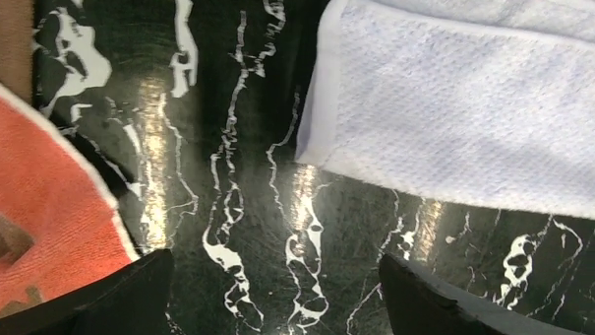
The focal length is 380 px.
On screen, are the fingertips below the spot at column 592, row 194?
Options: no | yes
yes
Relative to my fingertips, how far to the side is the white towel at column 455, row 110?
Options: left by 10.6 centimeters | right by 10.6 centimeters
right by 10.6 centimeters
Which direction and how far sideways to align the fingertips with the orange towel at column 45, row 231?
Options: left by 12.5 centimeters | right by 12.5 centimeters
left by 12.5 centimeters
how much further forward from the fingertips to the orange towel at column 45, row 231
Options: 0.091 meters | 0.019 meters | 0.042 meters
0.042 meters
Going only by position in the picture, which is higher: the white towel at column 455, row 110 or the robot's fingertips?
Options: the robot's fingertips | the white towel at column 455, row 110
the white towel at column 455, row 110
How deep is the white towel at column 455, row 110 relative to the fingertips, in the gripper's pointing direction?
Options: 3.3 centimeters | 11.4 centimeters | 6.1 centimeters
11.4 centimeters
